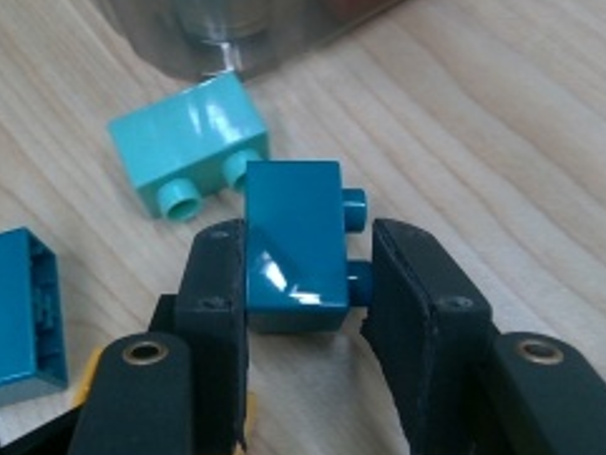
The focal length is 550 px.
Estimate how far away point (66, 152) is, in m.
0.14
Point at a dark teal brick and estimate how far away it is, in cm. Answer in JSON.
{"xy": [292, 247], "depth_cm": 9.0}
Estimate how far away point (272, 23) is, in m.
0.13
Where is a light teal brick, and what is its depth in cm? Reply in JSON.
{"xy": [192, 147], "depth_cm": 11.9}
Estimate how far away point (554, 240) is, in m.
0.12
